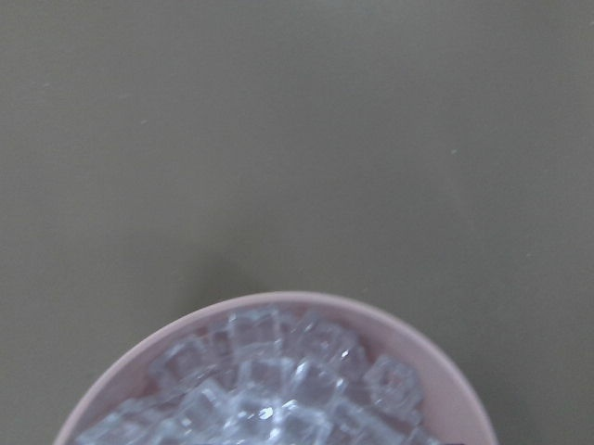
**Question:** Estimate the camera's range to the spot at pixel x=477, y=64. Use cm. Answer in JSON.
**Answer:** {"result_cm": 31}

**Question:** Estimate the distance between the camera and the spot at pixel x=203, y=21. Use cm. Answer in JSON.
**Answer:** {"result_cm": 27}

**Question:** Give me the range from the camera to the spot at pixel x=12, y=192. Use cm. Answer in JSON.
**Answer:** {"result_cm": 25}

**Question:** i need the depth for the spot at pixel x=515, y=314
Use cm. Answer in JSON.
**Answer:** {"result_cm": 31}

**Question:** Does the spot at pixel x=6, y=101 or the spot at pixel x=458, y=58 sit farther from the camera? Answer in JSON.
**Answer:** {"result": "spot at pixel x=458, y=58"}

